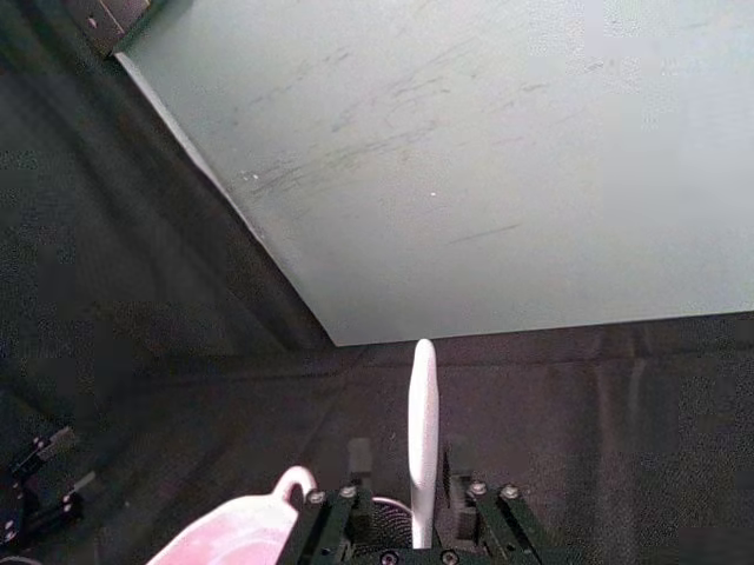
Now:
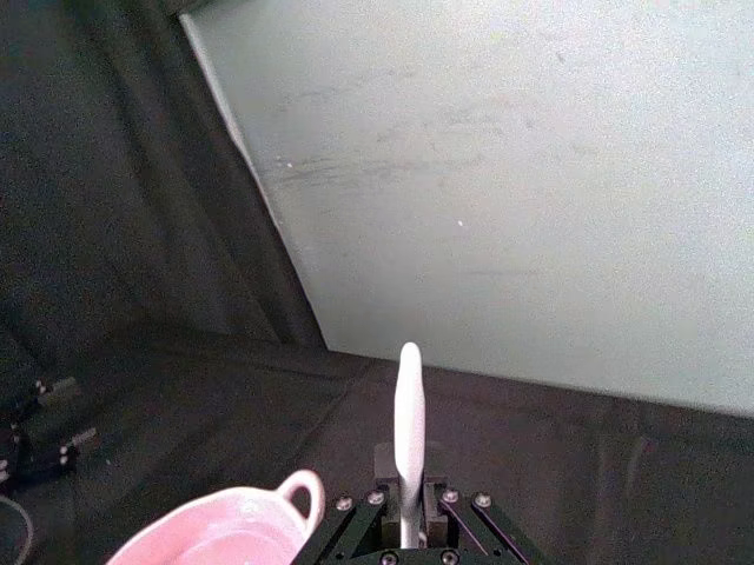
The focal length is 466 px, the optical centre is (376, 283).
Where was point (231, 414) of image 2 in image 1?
[238, 431]
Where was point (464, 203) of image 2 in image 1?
[431, 171]
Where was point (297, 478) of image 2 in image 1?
[290, 477]
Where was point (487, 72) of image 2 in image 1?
[418, 33]
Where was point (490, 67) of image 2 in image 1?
[421, 27]
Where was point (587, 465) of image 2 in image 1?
[587, 401]
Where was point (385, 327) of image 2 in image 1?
[388, 315]
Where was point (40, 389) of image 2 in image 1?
[38, 444]
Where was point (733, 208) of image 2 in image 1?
[700, 109]
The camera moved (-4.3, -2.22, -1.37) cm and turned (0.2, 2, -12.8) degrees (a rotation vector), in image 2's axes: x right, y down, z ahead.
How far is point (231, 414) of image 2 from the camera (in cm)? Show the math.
Match in image 1: (238, 431)
Lens distortion: small
With the camera's turn undone = (238, 431) rotated by (-0.2, -2, 12.8) degrees = (190, 398)
Shift in x = 190 - 231 = -41 px
Pixels from centre = 190 - 376 = -186 px
Depth = (focal length * move right - pixels from centre * move ahead) / shift = (466 * (-4.3) - (-186) * (-1.37)) / (-41) = (-2003.8 - 254.82) / (-41) = -2258.62 / (-41) = 55.1 cm
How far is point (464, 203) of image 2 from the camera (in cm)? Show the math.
Match in image 1: (431, 171)
Lens distortion: small
With the camera's turn undone = (431, 171) rotated by (-0.2, -2, 12.8) degrees = (438, 186)
Shift in x = 438 - 464 = -26 px
Pixels from centre = 438 - 376 = 62 px
Depth = (focal length * move right - pixels from centre * move ahead) / shift = (466 * (-4.3) - 62 * (-1.37)) / (-26) = (-2003.8 - (-84.94)) / (-26) = -1918.86 / (-26) = 73.8 cm
